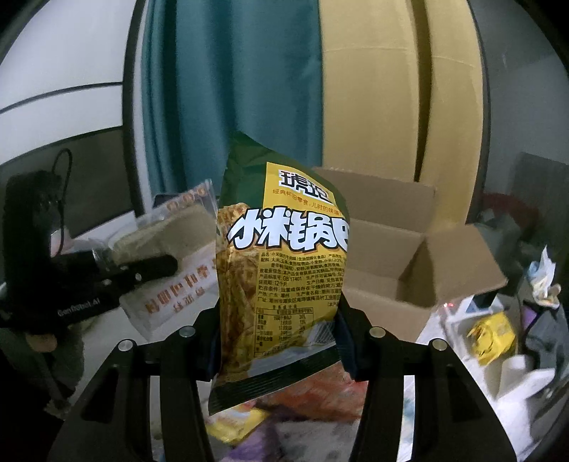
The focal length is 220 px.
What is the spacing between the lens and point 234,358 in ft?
0.265

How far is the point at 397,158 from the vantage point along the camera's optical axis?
1.158 ft

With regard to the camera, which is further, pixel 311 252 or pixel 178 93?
pixel 178 93

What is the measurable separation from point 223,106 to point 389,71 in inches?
14.40

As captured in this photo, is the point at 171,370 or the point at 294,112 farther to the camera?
the point at 294,112

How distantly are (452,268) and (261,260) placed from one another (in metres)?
0.326

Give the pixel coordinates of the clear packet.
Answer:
(171, 227)

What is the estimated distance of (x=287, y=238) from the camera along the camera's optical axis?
0.287 feet

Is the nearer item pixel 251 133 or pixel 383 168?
pixel 383 168

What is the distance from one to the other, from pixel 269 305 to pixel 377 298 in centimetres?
21.0

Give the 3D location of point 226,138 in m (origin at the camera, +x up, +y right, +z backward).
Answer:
(0.219, -0.129, -0.470)

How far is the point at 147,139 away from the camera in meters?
0.481

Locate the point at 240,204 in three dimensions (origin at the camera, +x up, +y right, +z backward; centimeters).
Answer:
(1.1, -1.7, -8.8)

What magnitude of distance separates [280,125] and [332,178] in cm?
16.0

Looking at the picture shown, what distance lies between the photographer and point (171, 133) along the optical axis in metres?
0.510

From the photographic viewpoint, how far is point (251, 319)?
81mm

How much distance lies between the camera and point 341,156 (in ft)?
1.350

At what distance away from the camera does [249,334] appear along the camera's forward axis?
0.081 metres
